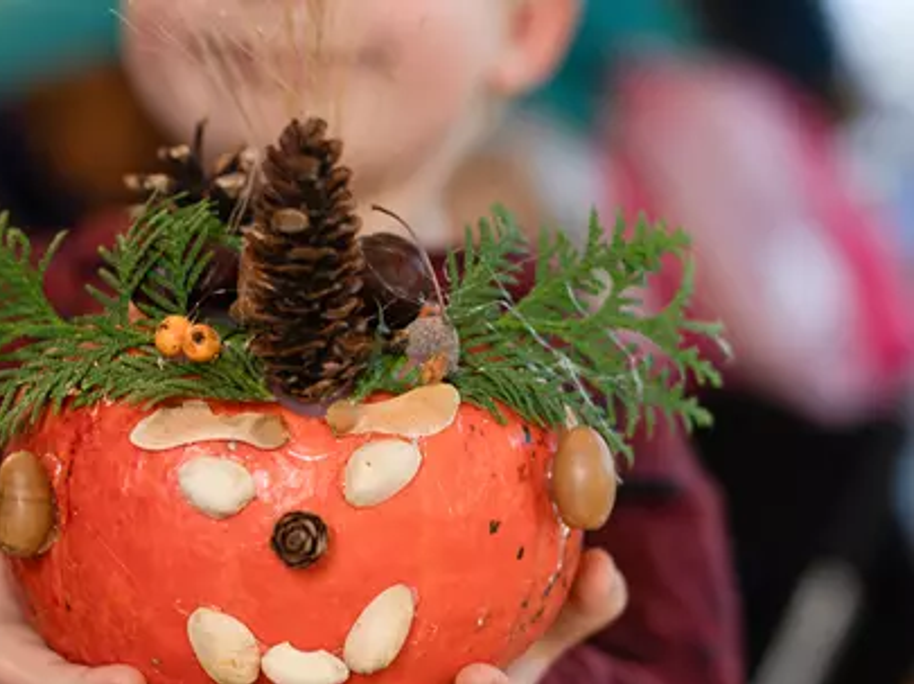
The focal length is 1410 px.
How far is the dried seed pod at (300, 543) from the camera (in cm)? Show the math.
Edge pixels: (270, 539), (329, 539)
Physical size ≈ 2.1 cm
Size in the image = 329 - 270 = 59 px
Distance from the camera = focal length * physical size / size in the image = 1410 * 2.1 / 59 = 50.2 cm
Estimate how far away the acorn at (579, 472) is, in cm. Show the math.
Edge pixels: (588, 427), (576, 529)
Physical size ≈ 3.8 cm
Size in the image = sqrt((588 - 576)^2 + (529 - 427)^2) = 103 px
Distance from the camera = focal length * physical size / size in the image = 1410 * 3.8 / 103 = 52.0 cm
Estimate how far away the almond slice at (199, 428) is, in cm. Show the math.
Edge pixels: (129, 433), (287, 430)
Physical size ≈ 5.7 cm
Size in the image = sqrt((287 - 129)^2 + (433 - 430)^2) = 158 px
Distance from the camera = focal length * physical size / size in the image = 1410 * 5.7 / 158 = 50.9 cm
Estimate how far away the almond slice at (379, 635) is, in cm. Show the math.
Edge pixels: (409, 588), (353, 672)
Physical size ≈ 3.7 cm
Size in the image = sqrt((409 - 353)^2 + (672 - 588)^2) = 101 px
Distance from the camera = focal length * physical size / size in the image = 1410 * 3.7 / 101 = 51.7 cm
